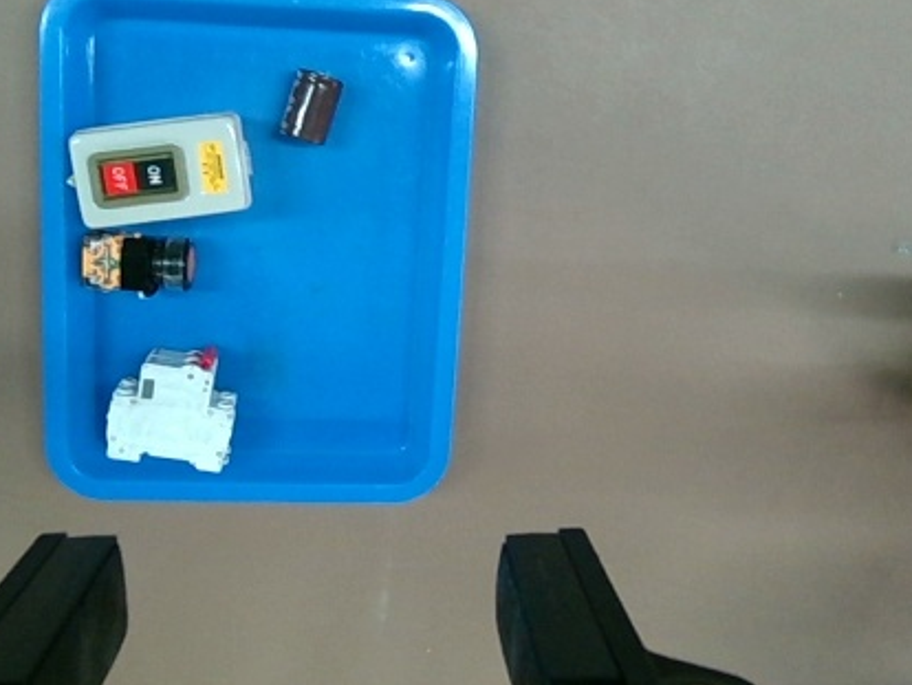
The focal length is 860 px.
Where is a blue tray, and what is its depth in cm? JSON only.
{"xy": [327, 291], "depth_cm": 57.4}
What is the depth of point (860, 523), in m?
0.64
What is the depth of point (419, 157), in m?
0.56
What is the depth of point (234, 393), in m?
0.58
